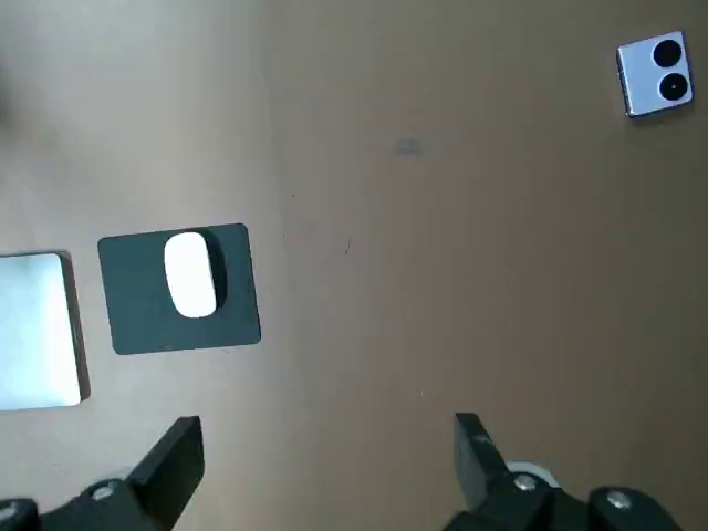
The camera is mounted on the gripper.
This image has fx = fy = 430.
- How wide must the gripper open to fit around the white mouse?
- 60 mm.
